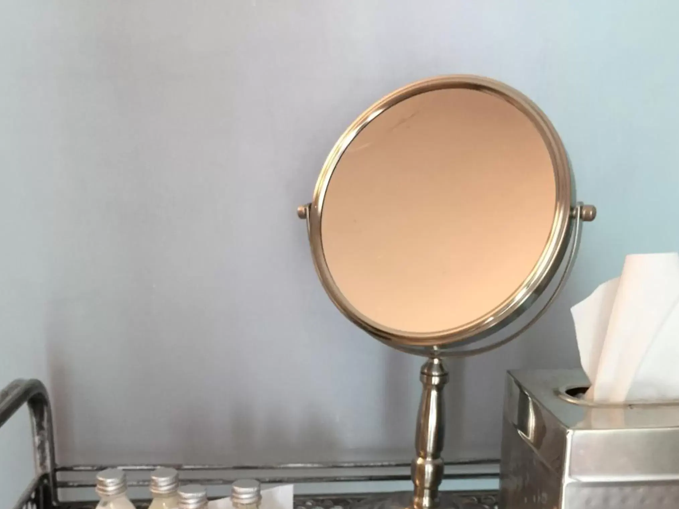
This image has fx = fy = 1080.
> How far from the camera would you say the mirror glass is in centimeters? Return JSON.
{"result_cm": 69.9}
> please estimate depth for the spot at x=91, y=81
Use centimeters. Return JSON.
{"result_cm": 75.4}
> What is the depth value of the spot at x=655, y=123 in centimeters? Return JSON.
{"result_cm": 78.3}
> How far into the scene is the spot at x=63, y=387, counting from the camera in centimeters? Return JSON.
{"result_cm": 80.5}
